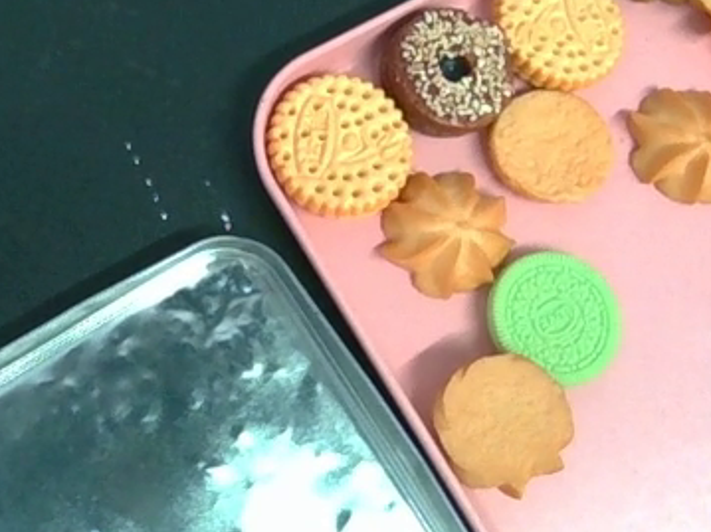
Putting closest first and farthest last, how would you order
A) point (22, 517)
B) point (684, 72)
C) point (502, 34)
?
point (22, 517) < point (502, 34) < point (684, 72)

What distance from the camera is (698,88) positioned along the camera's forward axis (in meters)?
0.331

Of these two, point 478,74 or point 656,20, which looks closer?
point 478,74

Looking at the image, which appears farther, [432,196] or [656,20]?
[656,20]

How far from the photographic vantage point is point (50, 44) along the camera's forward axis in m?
0.279

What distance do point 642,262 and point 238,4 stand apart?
0.165m

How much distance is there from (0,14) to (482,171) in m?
0.174

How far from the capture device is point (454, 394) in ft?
0.896

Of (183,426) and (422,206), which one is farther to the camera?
(422,206)

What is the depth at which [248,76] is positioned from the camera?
29.4cm

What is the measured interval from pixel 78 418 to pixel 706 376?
8.11 inches

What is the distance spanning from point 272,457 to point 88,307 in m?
0.073

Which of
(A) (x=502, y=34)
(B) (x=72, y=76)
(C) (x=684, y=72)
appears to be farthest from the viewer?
(C) (x=684, y=72)

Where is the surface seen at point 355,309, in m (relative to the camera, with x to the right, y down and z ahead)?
(-0.001, 0.014, 0.285)

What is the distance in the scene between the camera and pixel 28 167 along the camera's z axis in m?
0.270

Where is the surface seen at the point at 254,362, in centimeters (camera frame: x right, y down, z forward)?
(-3.3, 3.0, 27.4)

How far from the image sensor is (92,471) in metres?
0.256

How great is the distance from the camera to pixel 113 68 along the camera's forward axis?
0.929 ft

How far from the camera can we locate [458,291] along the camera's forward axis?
0.292 metres

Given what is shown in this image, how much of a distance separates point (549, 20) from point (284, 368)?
15.3 centimetres

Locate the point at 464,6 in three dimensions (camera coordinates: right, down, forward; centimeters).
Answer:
(3.9, -9.4, 31.5)

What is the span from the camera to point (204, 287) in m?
0.274
